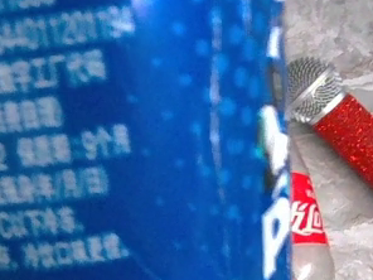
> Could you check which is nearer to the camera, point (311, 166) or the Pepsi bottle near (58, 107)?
The Pepsi bottle near (58, 107).
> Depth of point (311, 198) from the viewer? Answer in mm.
307 millimeters.
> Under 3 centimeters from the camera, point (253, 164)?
No.
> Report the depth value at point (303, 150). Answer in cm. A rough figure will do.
40 centimeters.
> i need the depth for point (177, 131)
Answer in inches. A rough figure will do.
2 inches.
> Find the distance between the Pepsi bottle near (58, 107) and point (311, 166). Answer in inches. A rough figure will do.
14 inches.
